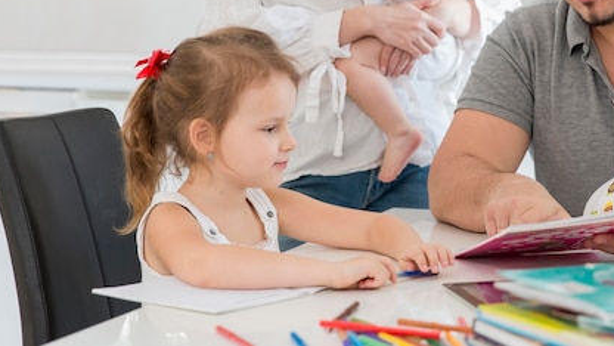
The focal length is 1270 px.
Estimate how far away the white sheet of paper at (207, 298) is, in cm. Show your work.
Edge pixels: (93, 292), (320, 288)
True span: about 24.9 cm
Apparent span = sqrt((320 - 93)^2 + (292 - 288)^2) = 227 px
Depth = focal length * true span / apparent span = 1270 * 24.9 / 227 = 139.3 cm
